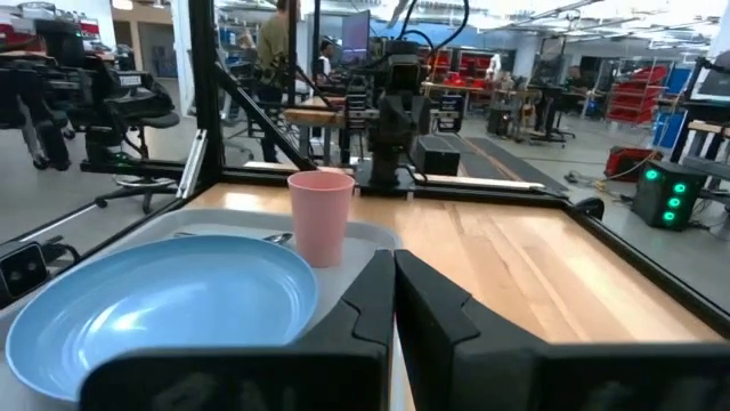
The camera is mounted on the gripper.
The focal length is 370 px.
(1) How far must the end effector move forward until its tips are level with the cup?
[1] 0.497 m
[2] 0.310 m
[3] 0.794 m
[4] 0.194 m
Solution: 2
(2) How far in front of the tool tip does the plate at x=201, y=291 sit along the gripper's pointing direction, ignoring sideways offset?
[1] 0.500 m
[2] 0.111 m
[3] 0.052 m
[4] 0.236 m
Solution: 4
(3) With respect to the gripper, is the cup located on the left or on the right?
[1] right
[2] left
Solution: 2
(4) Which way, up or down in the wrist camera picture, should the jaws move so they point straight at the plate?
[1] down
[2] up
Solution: 1
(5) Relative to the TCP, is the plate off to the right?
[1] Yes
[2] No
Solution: 2
